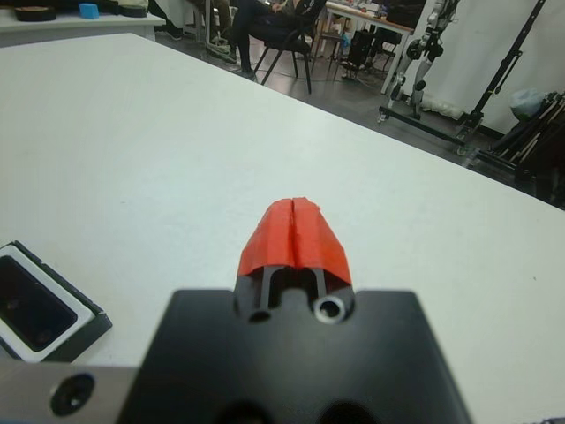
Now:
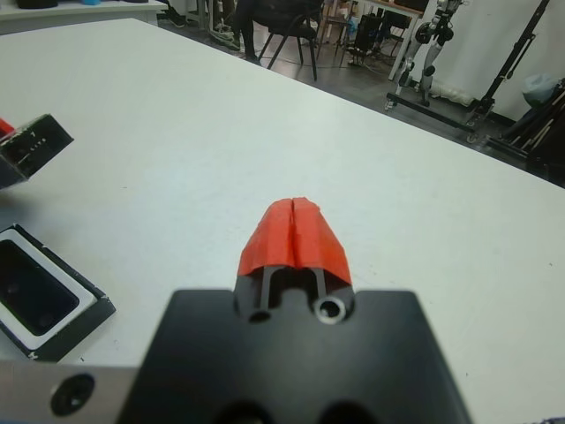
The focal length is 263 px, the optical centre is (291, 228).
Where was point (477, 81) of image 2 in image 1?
[466, 95]
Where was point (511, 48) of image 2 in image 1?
[499, 64]
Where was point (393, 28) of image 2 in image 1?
[385, 44]
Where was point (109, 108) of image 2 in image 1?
[108, 123]
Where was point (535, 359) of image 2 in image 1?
[519, 370]
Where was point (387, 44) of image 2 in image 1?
[379, 59]
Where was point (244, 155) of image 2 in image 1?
[239, 171]
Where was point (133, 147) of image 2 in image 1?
[131, 163]
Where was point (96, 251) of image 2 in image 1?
[93, 266]
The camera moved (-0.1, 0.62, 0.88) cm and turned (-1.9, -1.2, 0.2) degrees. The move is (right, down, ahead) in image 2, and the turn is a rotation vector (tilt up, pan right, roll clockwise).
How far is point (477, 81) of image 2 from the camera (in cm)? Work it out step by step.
In image 1: (466, 95)
Lens distortion: small
Corrected for the turn = (466, 95) rotated by (1.9, 1.2, -0.2) degrees = (477, 81)
Disparity in x = 477 - 477 = 0 px, too small to triangulate
Estimated depth: about 261.0 cm
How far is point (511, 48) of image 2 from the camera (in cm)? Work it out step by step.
In image 1: (499, 64)
Lens distortion: too large to triangulate
Estimated depth: about 232.8 cm
